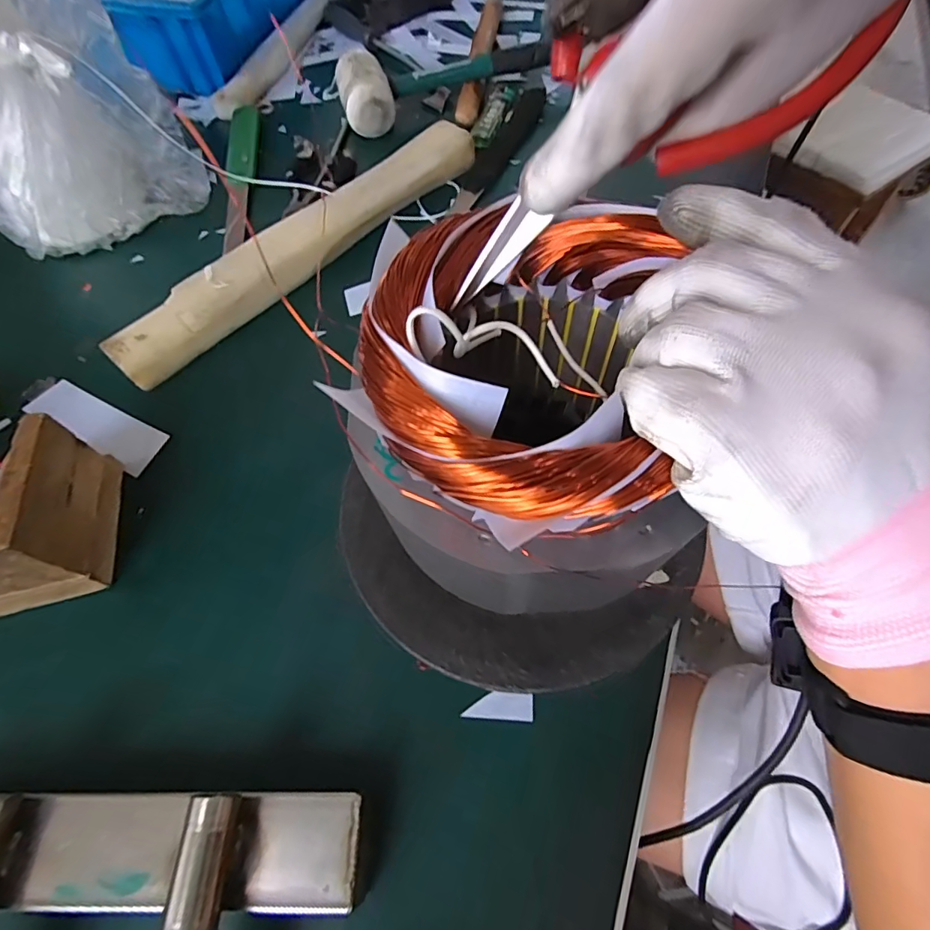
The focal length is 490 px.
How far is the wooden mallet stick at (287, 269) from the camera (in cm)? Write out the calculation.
Edge pixels: (119, 368), (464, 129)
Actual size ~ 32.8 cm
Size in the image = sqrt((464 - 119)**2 + (368 - 129)**2) = 420 px
Distance = focal length * actual size / size in the image = 490 * 32.8 / 420 = 38.3 cm
